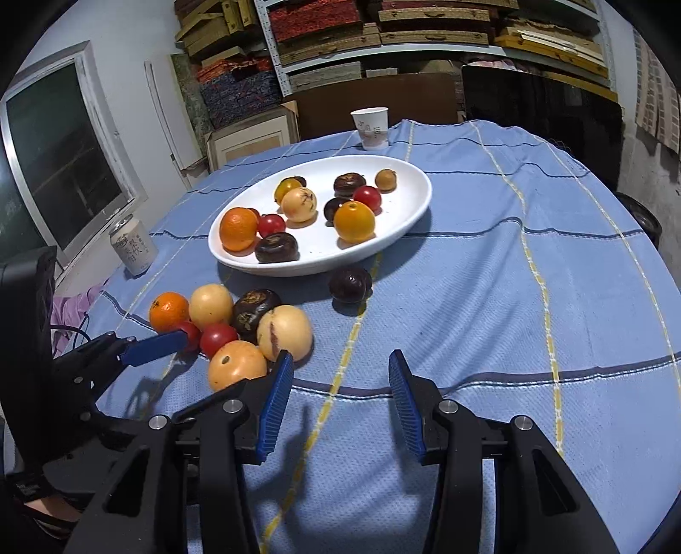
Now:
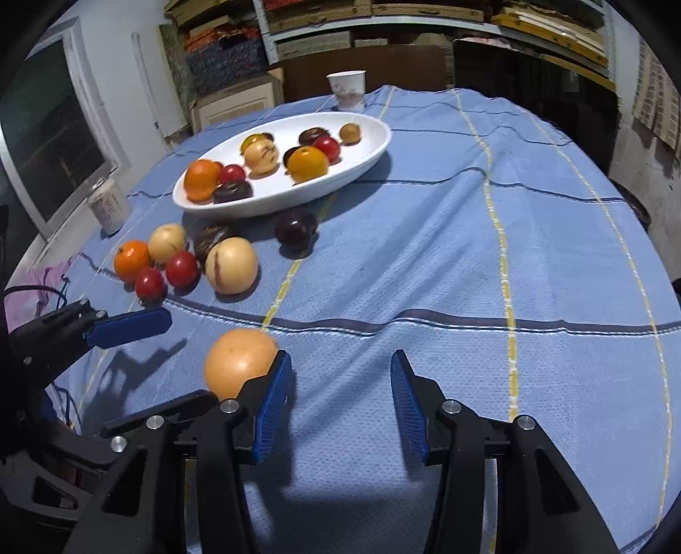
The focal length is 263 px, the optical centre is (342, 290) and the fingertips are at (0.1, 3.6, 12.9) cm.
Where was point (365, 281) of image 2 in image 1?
[428, 345]
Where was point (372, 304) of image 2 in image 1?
[437, 368]
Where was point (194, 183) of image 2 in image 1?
[231, 233]
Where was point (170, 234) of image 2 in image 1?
[213, 296]
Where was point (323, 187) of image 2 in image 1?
[375, 247]
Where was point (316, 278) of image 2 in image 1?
[379, 344]
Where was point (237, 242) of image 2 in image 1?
[290, 310]
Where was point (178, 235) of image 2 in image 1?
[222, 297]
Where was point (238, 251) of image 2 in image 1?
[292, 319]
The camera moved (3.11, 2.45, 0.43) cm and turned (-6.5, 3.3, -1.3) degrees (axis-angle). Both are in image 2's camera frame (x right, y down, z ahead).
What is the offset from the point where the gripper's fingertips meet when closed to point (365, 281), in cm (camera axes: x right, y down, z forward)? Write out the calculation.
In image 1: (428, 345)
Lens distortion: too large to triangulate
Depth ≈ 16.2 cm
Right of the camera = (x − centre x) × depth / focal length = (365 − 342) × 16.2 / 263 = 1.4 cm
Down from the camera = (y − centre y) × depth / focal length = (281 − 290) × 16.2 / 263 = -0.6 cm
Offset = (right, down, depth) − fingertips = (1.4, -0.6, 16.2) − (0.1, 3.6, 12.9) = (1.3, -4.2, 3.3) cm
Between the fingers? no
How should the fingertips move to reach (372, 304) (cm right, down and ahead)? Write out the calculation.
In image 1: (437, 368)
Lens distortion: too large to triangulate
Depth ≈ 15.1 cm
Right of the camera = (x − centre x) × depth / focal length = (372 − 342) × 15.1 / 263 = 1.7 cm
Down from the camera = (y − centre y) × depth / focal length = (304 − 290) × 15.1 / 263 = 0.8 cm
Offset = (right, down, depth) − fingertips = (1.7, 0.8, 15.1) − (0.1, 3.6, 12.9) = (1.6, -2.8, 2.2) cm
Between the fingers? no
